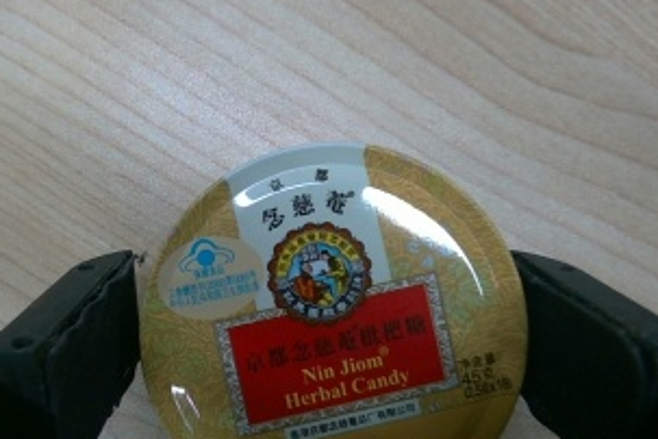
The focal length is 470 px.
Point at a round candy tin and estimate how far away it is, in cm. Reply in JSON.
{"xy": [333, 335], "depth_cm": 7.5}
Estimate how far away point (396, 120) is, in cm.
10.8
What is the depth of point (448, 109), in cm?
10.8
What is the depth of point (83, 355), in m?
0.069
